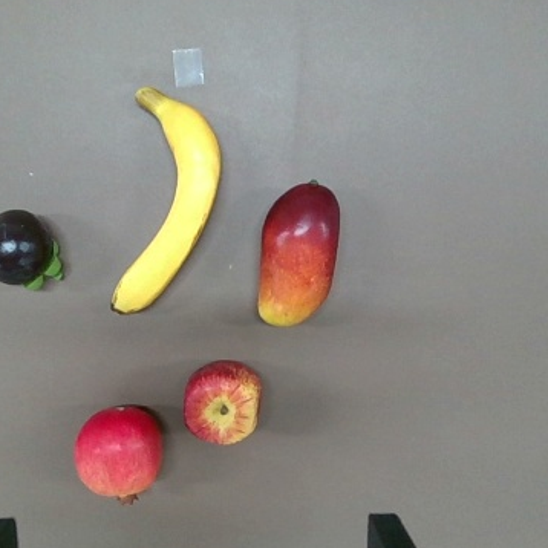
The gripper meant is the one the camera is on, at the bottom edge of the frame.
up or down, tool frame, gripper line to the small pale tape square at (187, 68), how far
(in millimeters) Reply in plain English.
Viewed through the wrist-mounted camera, the small pale tape square at (187, 68) is displaced vertically from the gripper's boresight by 230 mm up.
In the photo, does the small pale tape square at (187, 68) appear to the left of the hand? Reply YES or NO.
YES
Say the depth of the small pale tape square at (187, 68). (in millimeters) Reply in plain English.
The estimated depth of the small pale tape square at (187, 68) from the camera is 495 mm.
